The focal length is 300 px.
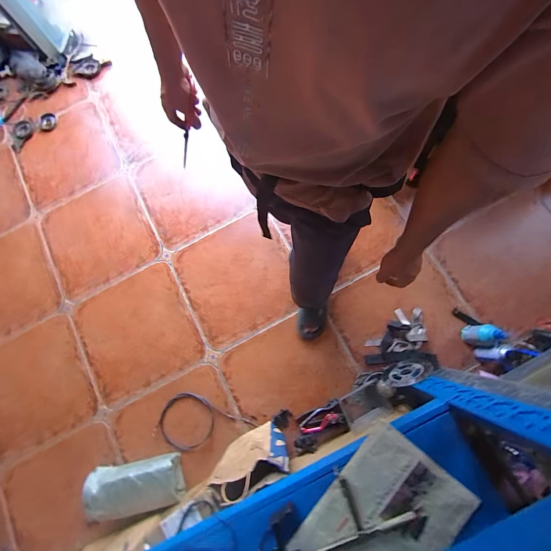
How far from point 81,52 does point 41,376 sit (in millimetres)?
1577

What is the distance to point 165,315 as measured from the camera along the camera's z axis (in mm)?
1247

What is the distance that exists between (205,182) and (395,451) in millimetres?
1219

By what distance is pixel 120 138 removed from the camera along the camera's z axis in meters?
1.43

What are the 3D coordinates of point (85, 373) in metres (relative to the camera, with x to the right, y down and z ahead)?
(-0.763, 0.392, 1.200)

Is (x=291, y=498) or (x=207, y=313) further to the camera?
(x=207, y=313)

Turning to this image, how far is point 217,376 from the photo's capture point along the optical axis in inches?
46.61

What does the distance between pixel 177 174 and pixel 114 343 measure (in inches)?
31.12

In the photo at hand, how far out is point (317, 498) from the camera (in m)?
0.70

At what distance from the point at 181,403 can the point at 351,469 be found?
0.69m

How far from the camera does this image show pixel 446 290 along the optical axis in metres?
1.18

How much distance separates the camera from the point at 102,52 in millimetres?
1539

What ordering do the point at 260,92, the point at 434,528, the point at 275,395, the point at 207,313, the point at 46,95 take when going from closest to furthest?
the point at 260,92 < the point at 434,528 < the point at 275,395 < the point at 207,313 < the point at 46,95

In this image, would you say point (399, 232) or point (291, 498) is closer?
point (291, 498)

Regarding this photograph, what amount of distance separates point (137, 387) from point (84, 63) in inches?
62.72

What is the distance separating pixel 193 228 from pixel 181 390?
26.57 inches

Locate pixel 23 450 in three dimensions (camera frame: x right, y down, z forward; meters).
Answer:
(-0.930, 0.646, 1.102)

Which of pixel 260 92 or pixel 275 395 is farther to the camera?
pixel 275 395

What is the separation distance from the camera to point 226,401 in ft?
3.79

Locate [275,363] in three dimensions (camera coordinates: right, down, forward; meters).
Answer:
(-0.001, 0.342, 1.161)

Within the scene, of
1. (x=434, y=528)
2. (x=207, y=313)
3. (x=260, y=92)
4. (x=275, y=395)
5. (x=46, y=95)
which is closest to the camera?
(x=260, y=92)

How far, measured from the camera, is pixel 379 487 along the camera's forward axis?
0.70m

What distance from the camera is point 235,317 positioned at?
122.1cm
